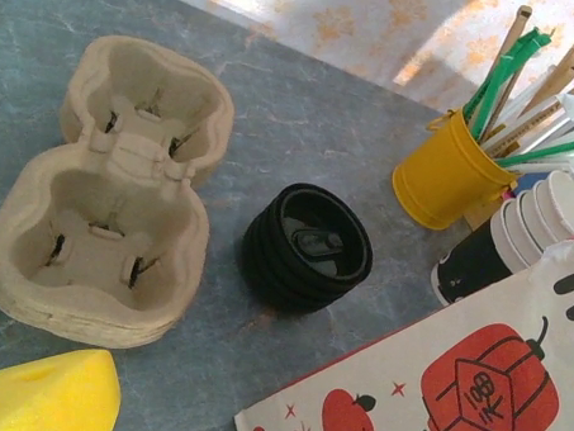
Query: Based on this wrist cam shot, is the brown pulp cup carrier near (96,245) left of where the TCP is now? Reply YES or NO.
Result: YES
Query: Based on this wrist cam shot, is the yellow straw pot near (447,175) left of where the TCP is now? Reply YES or NO.
Result: NO
Query: How deep is the brown pulp cup carrier near (96,245) relative to the fingertips, in the gripper's pointing direction? In metres, please. A rough figure will do.
Result: about 0.19 m
